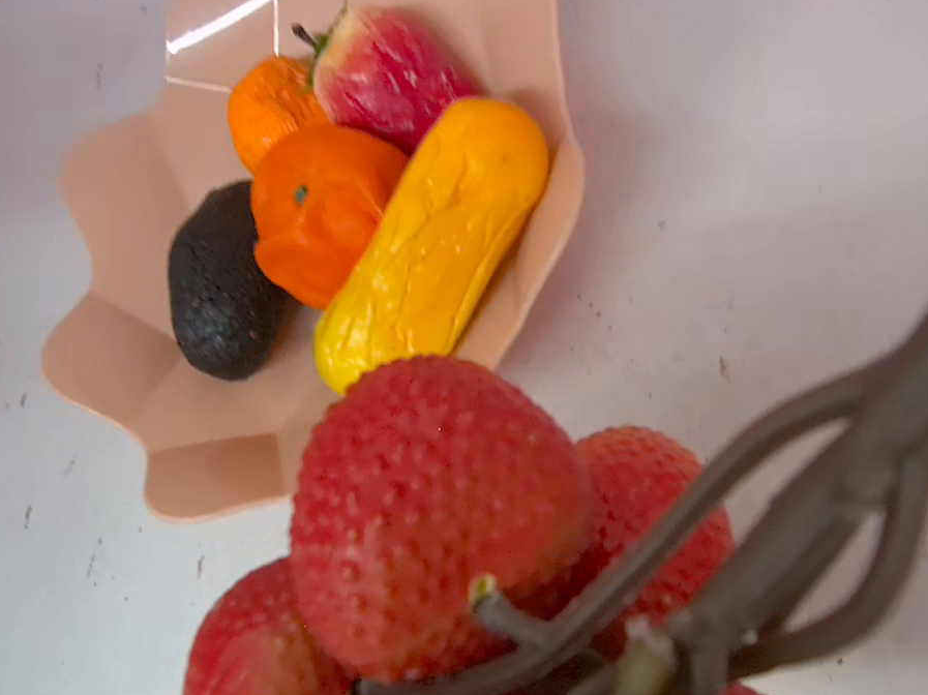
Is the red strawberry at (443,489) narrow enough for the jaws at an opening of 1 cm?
No
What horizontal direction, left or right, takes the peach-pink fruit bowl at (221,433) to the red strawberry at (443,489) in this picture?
right
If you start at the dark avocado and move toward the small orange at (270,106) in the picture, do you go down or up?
up
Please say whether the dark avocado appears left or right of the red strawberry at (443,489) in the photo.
left
